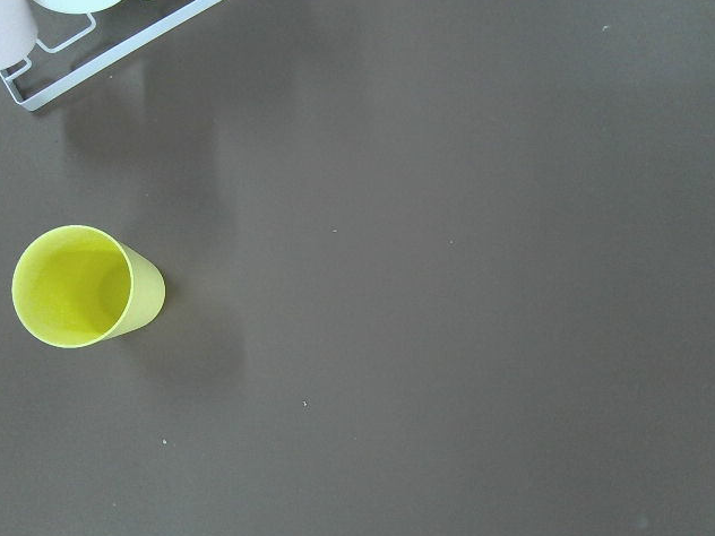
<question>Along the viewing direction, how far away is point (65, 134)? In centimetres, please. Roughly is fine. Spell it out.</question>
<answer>Forty-one centimetres.</answer>
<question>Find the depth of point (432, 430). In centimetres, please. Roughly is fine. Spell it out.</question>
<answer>Thirty-nine centimetres.</answer>
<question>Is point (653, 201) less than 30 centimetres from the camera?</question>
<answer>No.</answer>
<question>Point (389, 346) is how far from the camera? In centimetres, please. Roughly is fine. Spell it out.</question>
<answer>Thirty-nine centimetres.</answer>
